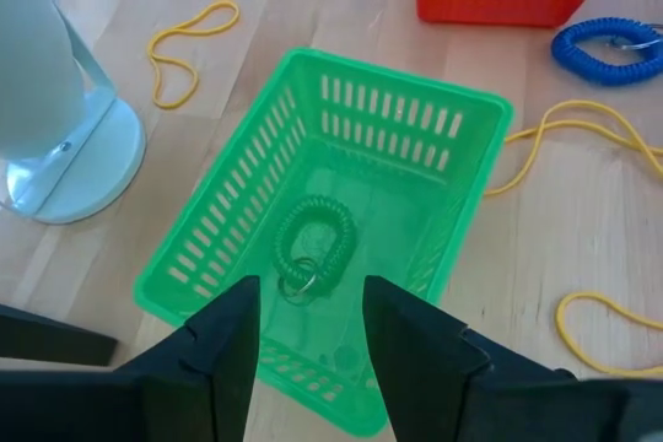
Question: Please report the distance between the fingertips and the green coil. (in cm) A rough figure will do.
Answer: 10

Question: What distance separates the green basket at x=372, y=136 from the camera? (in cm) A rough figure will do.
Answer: 23

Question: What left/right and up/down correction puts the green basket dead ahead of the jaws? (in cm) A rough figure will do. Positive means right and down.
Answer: +5, -3

